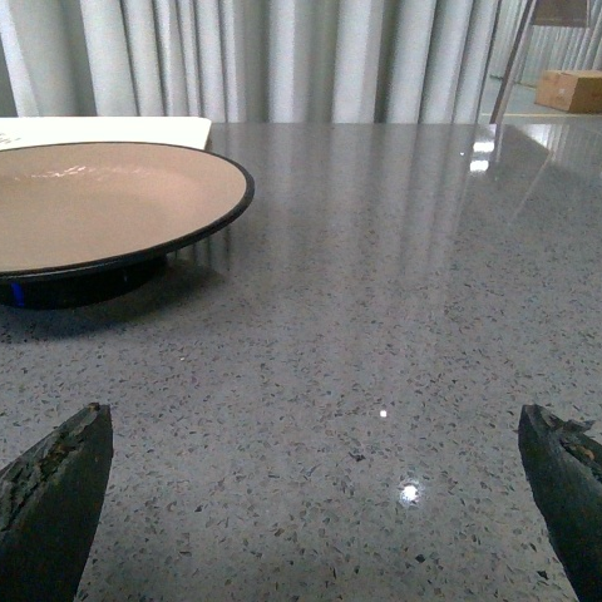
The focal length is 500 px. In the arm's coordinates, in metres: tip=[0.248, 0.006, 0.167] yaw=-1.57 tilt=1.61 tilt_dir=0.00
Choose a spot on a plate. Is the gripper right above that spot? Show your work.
Plate: at (40, 207)
Spot straight below the gripper: below the image
Error right in the image ≈ -0.159 m
Error up in the image ≈ 0.248 m
Image right, in the arm's axes = (cos(yaw), sin(yaw)) = (cos(-1.57), sin(-1.57)) = (0.001, -1.000)
Image up, in the arm's axes = (-sin(yaw), cos(yaw)) = (1.000, 0.001)
Move = error right * image right + error up * image up = -0.159 * (0.001, -1.000) + 0.248 * (1.000, 0.001) = (0.248, 0.159) m
New position = tip + move = (0.248, 0.006) + (0.248, 0.159) = (0.496, 0.165) m
Length of the move = sqrt(0.248^2 + 0.159^2) = 0.295 m
Lined up (within 0.02 m)? 0.295 >= 0.02, so no
